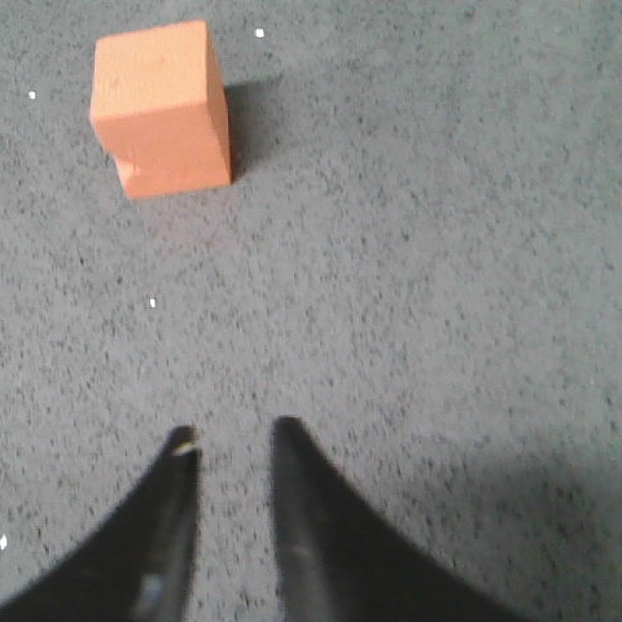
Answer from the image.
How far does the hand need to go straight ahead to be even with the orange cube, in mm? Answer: 219mm
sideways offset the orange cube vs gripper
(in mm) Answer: left by 39mm
